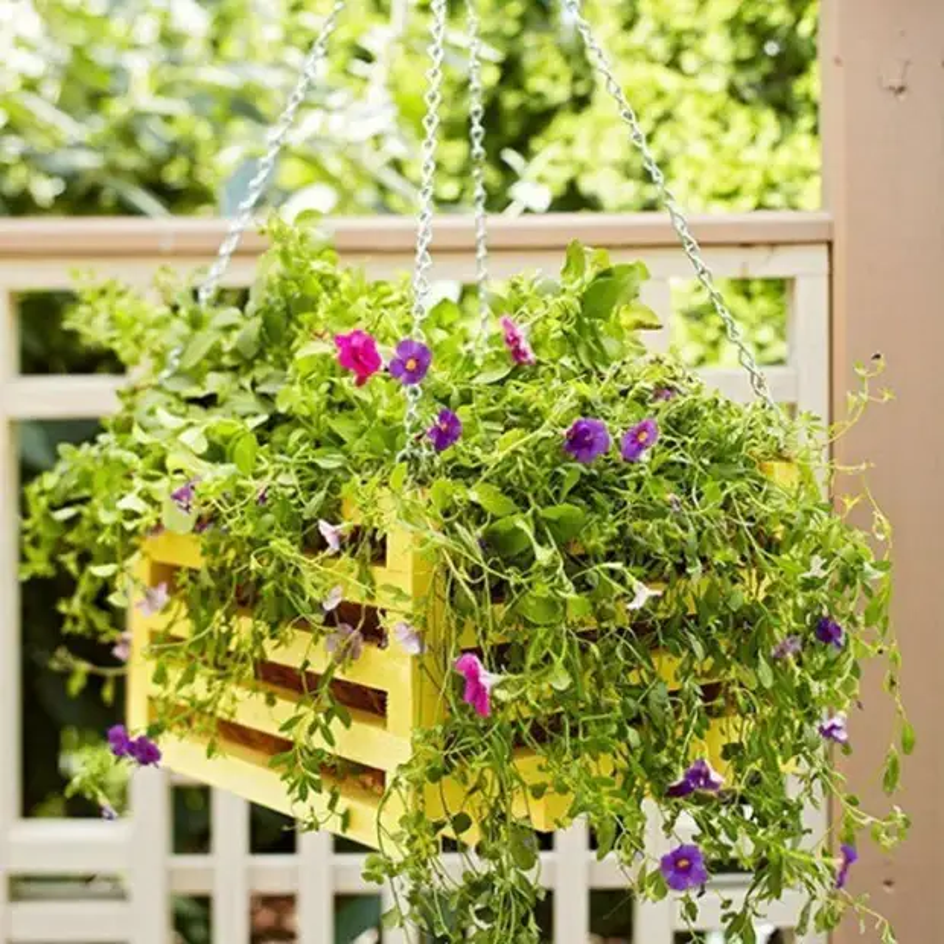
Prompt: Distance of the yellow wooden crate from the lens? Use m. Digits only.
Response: 1.66

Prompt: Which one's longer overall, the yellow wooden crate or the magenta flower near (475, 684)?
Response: yellow wooden crate

